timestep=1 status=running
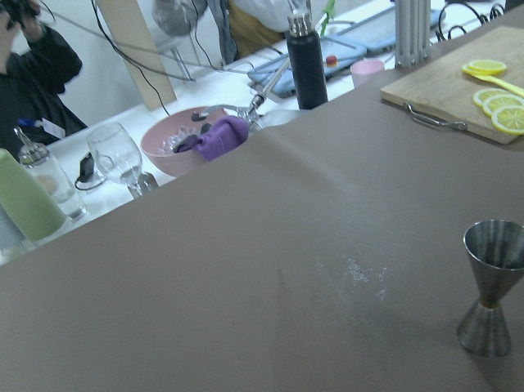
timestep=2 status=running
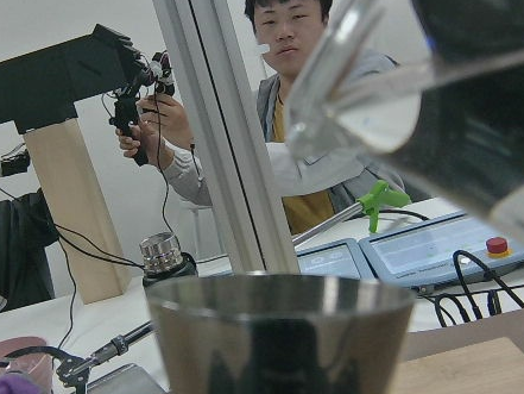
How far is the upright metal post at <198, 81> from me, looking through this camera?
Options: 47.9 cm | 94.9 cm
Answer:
47.9 cm
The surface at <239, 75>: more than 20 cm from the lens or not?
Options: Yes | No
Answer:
Yes
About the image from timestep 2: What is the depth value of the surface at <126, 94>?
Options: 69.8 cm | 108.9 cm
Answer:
108.9 cm
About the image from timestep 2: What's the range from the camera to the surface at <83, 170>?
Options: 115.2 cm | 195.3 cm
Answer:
115.2 cm
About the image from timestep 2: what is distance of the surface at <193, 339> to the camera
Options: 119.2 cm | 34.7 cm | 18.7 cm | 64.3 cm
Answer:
18.7 cm
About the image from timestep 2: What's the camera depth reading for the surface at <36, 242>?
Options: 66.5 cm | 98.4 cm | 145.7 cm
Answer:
145.7 cm
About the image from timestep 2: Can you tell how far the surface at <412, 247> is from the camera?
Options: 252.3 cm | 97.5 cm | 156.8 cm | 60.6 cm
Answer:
97.5 cm
